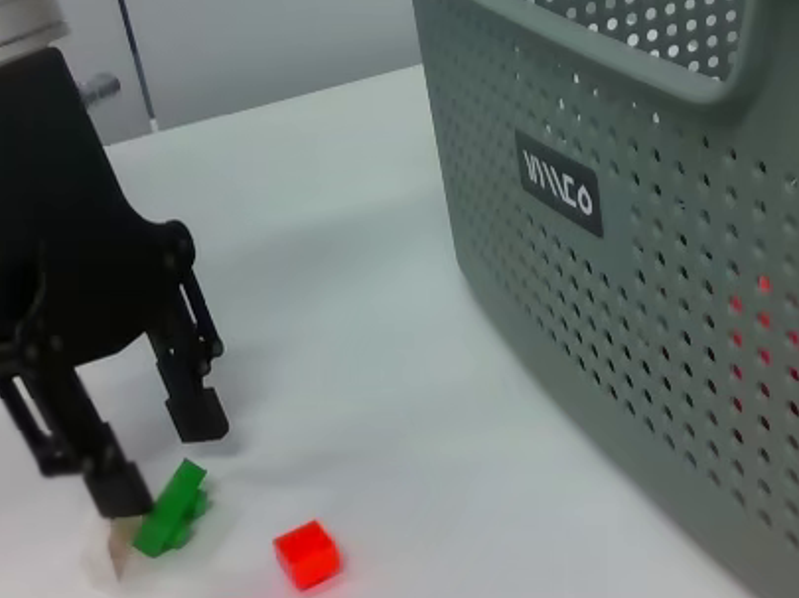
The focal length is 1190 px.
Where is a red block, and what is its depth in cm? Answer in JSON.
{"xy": [308, 555], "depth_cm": 37.9}
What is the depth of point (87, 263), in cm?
37.1
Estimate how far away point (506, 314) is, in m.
0.47
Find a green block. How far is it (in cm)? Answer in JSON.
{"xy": [164, 533], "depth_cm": 40.6}
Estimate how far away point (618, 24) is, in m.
0.56
